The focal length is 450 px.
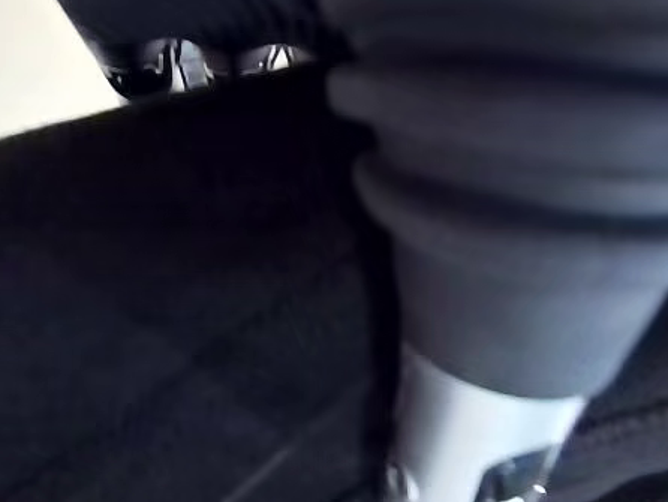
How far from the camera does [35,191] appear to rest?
73 mm

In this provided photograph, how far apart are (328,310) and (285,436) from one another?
25mm

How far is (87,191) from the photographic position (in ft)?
0.247

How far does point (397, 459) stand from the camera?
0.077 meters

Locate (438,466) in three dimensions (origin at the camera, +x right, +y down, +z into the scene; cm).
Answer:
(1.7, 3.5, 7.5)

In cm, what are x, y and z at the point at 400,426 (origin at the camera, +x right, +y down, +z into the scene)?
(1.1, 2.9, 7.5)

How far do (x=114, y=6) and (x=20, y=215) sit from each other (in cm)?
4.0

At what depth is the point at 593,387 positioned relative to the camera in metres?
0.081

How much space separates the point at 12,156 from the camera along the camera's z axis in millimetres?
83

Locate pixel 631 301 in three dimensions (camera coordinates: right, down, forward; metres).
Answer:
(0.041, 0.007, 0.066)

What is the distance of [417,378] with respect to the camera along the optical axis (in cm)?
7.3

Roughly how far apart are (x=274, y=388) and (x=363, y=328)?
0.066 ft

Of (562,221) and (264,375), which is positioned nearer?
(562,221)

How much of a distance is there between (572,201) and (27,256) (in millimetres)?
92

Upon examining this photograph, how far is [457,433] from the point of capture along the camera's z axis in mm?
72

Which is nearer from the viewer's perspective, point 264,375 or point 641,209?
point 641,209

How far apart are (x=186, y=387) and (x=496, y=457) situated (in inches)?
2.19

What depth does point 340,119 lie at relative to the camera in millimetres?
84

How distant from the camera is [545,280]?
0.070m

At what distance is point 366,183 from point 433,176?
1.1 centimetres
